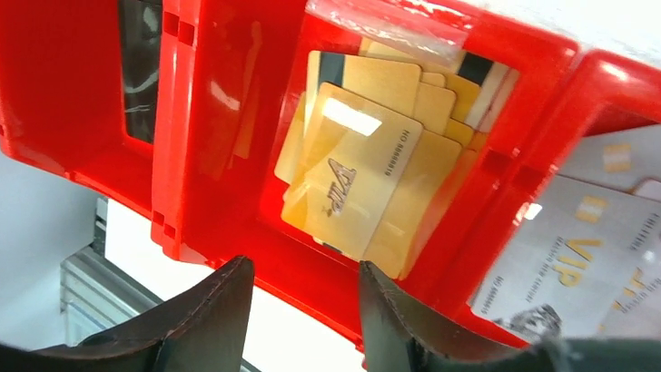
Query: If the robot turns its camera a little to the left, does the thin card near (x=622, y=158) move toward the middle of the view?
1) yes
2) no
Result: 2
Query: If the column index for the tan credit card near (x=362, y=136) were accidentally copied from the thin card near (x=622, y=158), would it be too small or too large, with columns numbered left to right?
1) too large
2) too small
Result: 1
